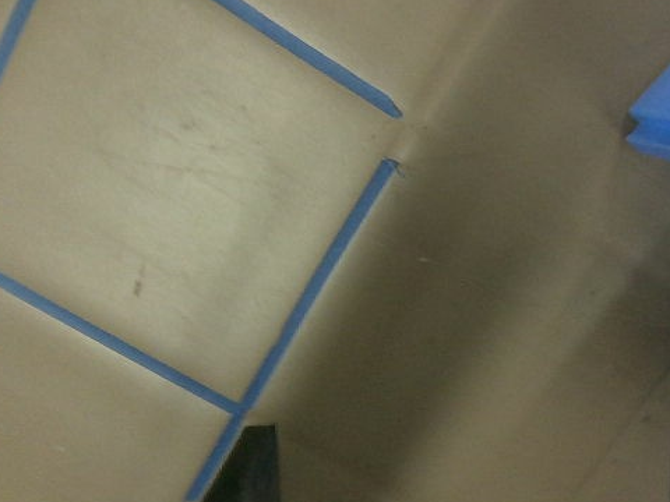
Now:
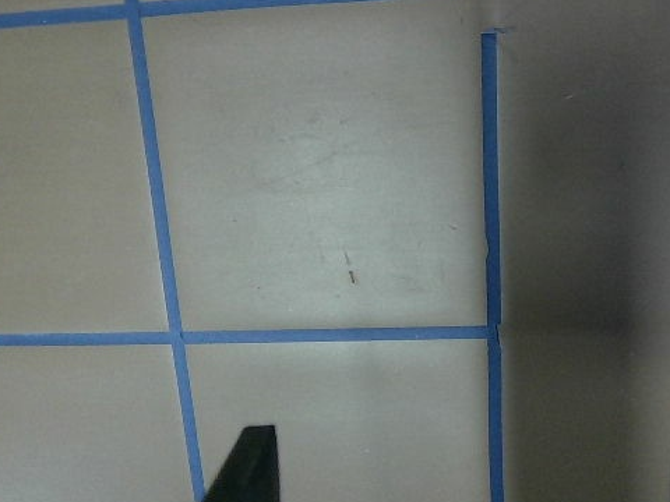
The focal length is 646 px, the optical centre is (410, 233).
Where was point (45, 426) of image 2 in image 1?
out of view
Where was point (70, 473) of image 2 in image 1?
out of view
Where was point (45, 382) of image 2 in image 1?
out of view
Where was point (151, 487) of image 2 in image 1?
out of view
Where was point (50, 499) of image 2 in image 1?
out of view
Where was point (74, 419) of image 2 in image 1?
out of view
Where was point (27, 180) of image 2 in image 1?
out of view
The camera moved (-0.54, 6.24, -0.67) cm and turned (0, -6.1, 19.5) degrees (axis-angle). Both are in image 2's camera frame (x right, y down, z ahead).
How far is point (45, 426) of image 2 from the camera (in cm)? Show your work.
Same point in image 1: out of view, so can't triangulate
Estimated depth ≈ 52.2 cm
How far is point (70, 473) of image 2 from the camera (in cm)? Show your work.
Same point in image 1: out of view, so can't triangulate
Estimated depth ≈ 53.0 cm
